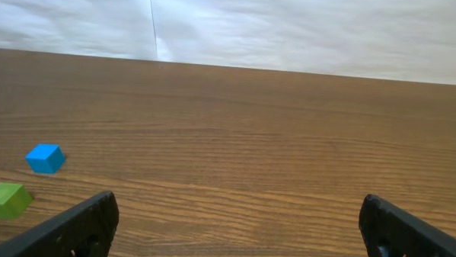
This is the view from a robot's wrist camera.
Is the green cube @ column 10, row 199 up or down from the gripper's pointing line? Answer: down
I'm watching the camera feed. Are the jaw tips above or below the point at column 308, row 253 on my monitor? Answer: above
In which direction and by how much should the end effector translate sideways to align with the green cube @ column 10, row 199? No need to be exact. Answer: left: 9 inches
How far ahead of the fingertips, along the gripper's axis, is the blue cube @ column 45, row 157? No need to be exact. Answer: ~7 inches
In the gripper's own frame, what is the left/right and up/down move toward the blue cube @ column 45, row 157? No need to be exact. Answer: left: 10 inches, down: 4 inches
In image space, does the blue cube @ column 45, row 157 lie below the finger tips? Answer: no
